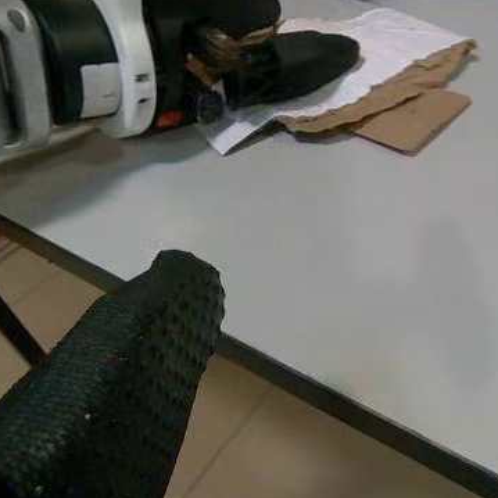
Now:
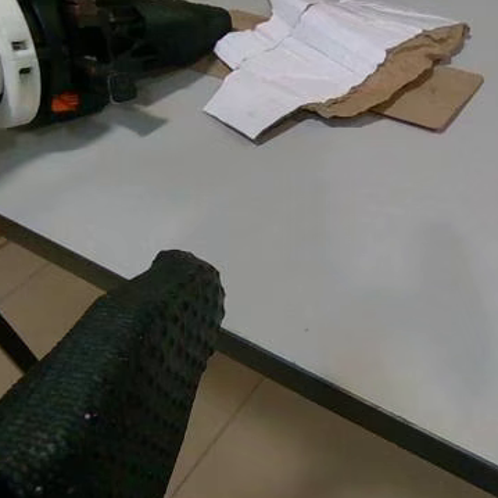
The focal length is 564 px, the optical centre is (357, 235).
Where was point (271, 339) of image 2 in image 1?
[283, 350]
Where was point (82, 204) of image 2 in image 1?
[98, 214]
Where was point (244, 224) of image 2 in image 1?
[257, 234]
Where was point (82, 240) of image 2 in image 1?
[98, 250]
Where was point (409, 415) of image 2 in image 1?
[421, 429]
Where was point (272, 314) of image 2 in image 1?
[284, 325]
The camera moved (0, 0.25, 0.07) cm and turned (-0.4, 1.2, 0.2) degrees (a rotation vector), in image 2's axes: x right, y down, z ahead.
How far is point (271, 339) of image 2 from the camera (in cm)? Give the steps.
In image 1: (283, 350)
Lens distortion: small
Corrected for the turn = (283, 350) rotated by (0.4, -1.2, -0.2) degrees = (271, 347)
Shift in y = 347 - 339 = 8 px, too small to triangulate
Estimated depth ~ 16.6 cm
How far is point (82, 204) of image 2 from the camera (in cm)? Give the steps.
In image 1: (98, 214)
Lens distortion: small
Corrected for the turn = (98, 214) rotated by (0.4, -1.2, -0.2) degrees = (83, 211)
Shift in y = 211 - 204 = 7 px, too small to triangulate
Estimated depth ~ 21.3 cm
